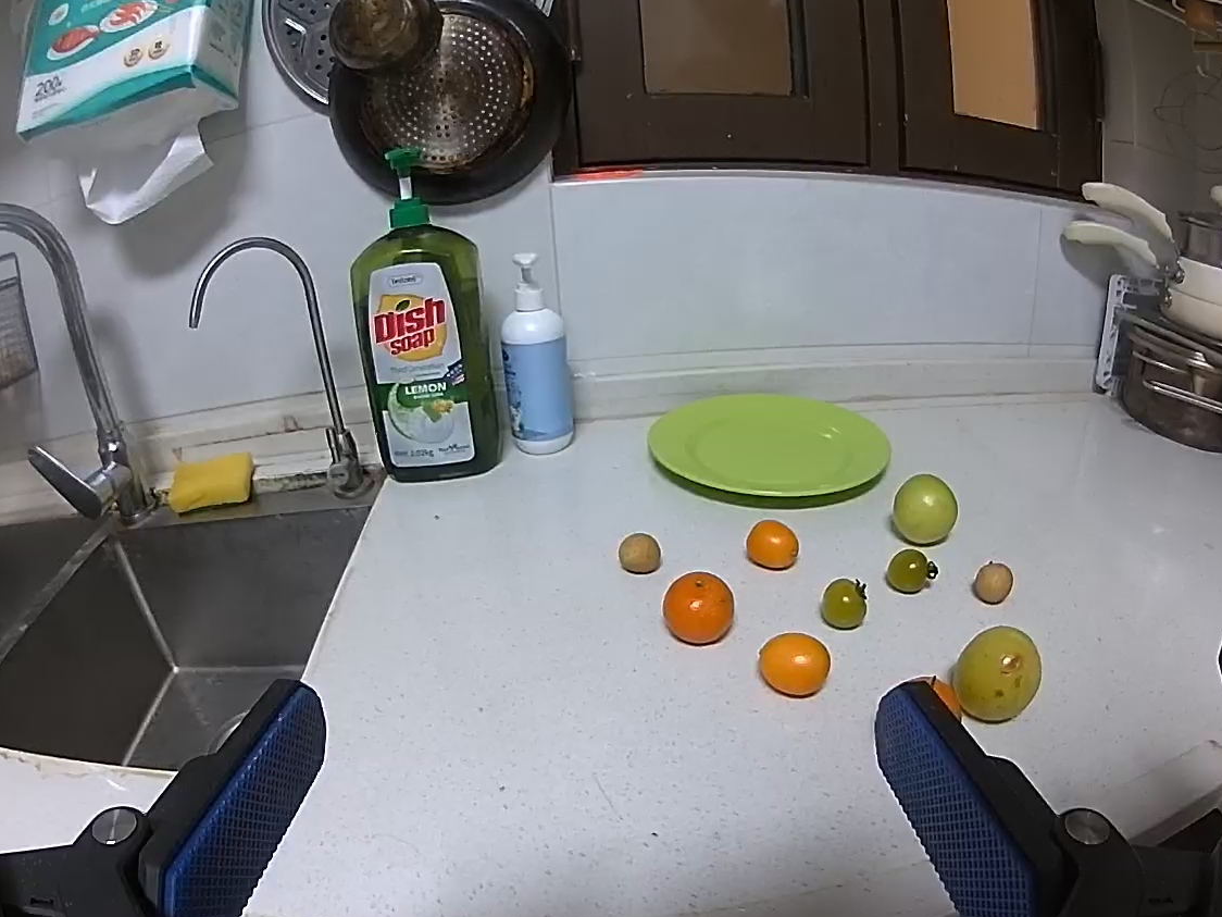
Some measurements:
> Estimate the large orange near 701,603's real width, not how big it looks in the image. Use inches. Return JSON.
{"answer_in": 1.6}
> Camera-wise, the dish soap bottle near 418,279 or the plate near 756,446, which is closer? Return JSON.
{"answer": "dish soap bottle"}
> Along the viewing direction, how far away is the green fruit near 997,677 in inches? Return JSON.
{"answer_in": 11.0}
